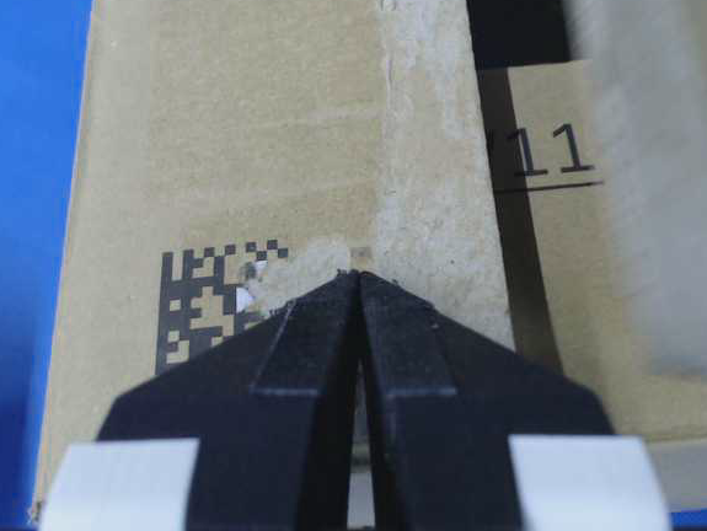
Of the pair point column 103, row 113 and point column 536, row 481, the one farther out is point column 103, row 113.
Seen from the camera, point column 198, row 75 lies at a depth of 20 cm.
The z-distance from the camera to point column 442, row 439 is 9 cm.
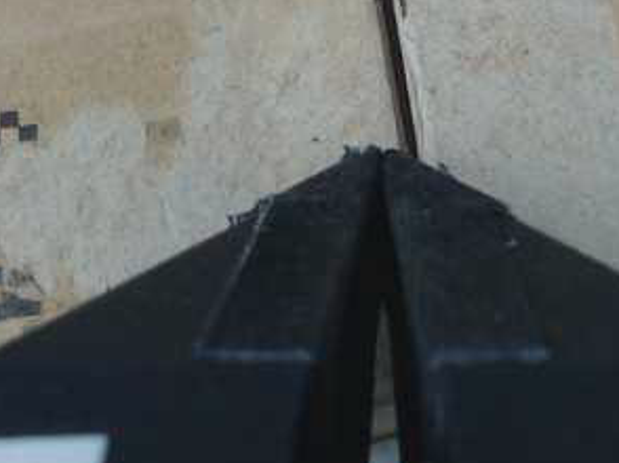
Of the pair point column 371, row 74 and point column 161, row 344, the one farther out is point column 371, row 74.
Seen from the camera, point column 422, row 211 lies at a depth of 13 cm.
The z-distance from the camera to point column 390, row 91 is 18 cm.
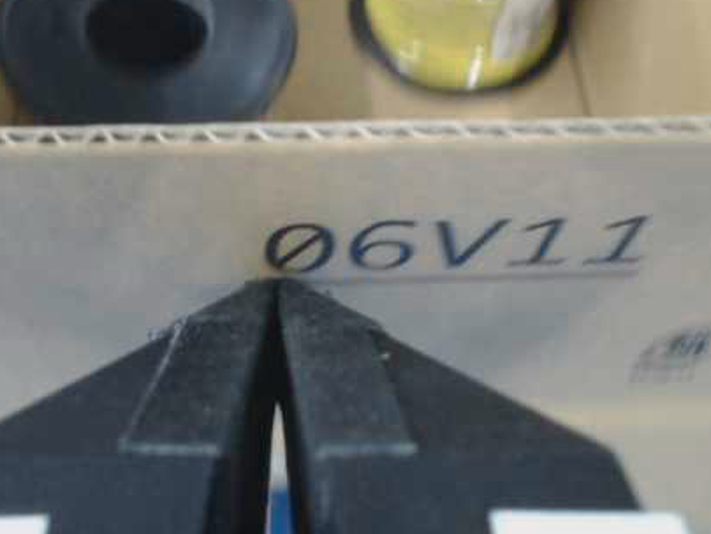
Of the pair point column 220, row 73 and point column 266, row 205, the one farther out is point column 220, row 73.
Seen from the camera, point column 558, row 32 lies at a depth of 42 cm.
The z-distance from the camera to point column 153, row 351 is 12 cm.
